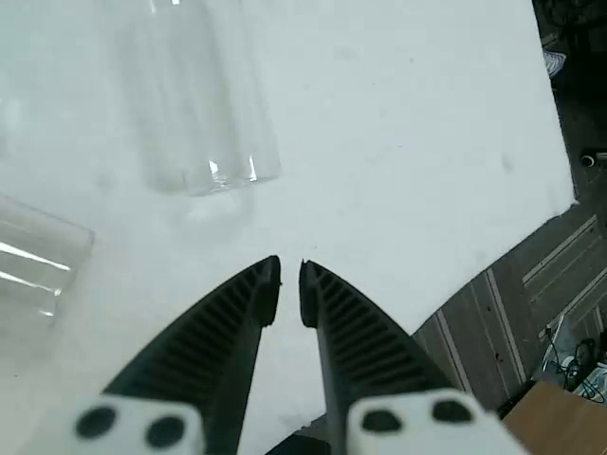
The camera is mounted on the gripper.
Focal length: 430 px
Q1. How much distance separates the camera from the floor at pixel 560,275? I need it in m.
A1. 1.303 meters

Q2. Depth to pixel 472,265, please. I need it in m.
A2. 0.294 meters

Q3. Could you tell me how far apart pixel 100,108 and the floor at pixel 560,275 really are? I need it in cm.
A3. 141.4 centimeters

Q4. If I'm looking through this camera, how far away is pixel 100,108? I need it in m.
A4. 0.183 meters

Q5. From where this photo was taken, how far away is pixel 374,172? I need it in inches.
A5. 9.9 inches

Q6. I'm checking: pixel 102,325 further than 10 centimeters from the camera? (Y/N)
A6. Y

